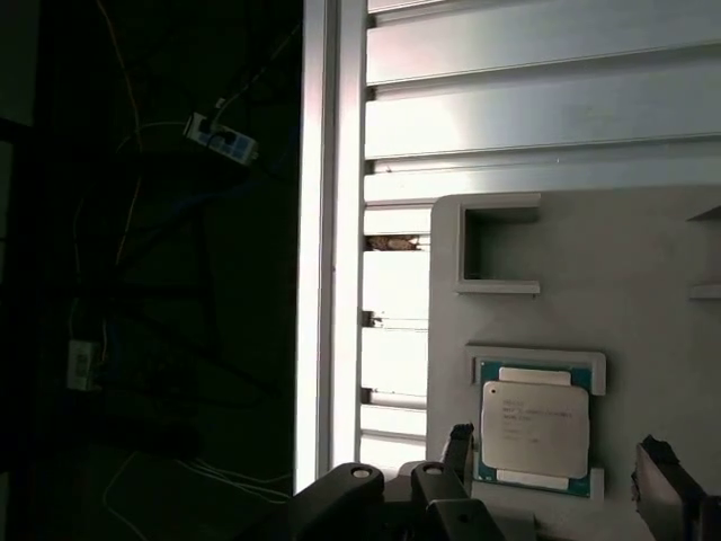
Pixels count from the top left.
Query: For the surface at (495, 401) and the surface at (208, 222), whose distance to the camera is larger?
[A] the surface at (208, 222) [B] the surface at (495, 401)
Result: [A] the surface at (208, 222)
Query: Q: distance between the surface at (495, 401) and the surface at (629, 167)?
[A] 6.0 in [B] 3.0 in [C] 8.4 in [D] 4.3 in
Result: [D] 4.3 in
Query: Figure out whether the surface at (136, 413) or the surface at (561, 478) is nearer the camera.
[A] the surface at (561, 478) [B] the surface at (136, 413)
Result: [A] the surface at (561, 478)
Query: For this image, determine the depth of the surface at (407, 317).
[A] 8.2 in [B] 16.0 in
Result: [A] 8.2 in
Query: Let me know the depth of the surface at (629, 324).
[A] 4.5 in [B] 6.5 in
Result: [B] 6.5 in
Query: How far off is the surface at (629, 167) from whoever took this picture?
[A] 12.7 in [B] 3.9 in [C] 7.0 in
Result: [C] 7.0 in
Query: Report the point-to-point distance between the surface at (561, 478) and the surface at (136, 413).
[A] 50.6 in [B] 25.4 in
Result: [A] 50.6 in
